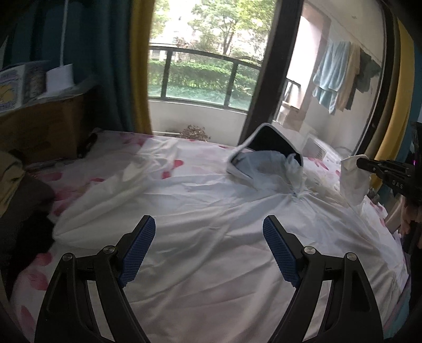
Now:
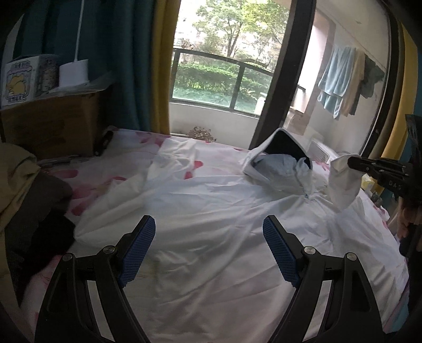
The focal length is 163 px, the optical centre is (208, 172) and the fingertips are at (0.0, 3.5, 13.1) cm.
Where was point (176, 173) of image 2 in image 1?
[151, 173]
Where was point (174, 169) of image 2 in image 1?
[151, 169]
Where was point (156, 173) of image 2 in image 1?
[132, 174]
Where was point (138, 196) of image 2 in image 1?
[113, 197]
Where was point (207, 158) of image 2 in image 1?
[189, 157]
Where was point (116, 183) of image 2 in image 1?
[94, 184]
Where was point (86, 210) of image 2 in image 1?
[64, 211]
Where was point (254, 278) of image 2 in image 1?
[227, 284]
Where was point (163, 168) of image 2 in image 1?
[140, 169]
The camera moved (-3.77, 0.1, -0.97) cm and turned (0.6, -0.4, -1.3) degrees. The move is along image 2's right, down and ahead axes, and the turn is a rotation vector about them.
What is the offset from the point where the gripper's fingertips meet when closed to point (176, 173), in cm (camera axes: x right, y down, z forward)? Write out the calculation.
Same point in image 1: (151, 173)
Lens distortion: small
Without the rotation = (151, 173) rotated by (-0.6, 0.4, 1.3) degrees = (152, 173)
Shift in x = 152 - 176 = -24 px
Pixels from centre = 152 - 208 = -56 px
Depth = (focal length * move right - pixels from centre * move ahead) / shift = (163 * (-3.77) - (-56) * (-0.97)) / (-24) = (-614.51 - 54.32) / (-24) = -668.83 / (-24) = 27.9 cm
Right of the camera = (x - centre x) * depth / focal length = (176 - 208) * 27.9 / 163 = -5.5 cm
Down from the camera = (y - centre y) * depth / focal length = (173 - 172) * 27.9 / 163 = 0.2 cm
Offset = (right, down, depth) - fingertips = (-5.5, 0.2, 27.9) - (0.0, 3.5, 13.1) = (-5.5, -3.3, 14.8) cm
Between the fingers? no
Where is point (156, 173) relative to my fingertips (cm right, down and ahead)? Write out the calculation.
Same point in image 1: (132, 174)
Lens distortion: too large to triangulate
Depth by eye: about 25.5 cm
Right of the camera: about -8.5 cm
Down from the camera: about 0.2 cm
Offset = (right, down, depth) - fingertips = (-8.5, 0.2, 25.5) - (0.0, 3.5, 13.1) = (-8.5, -3.3, 12.4) cm
Between the fingers? no
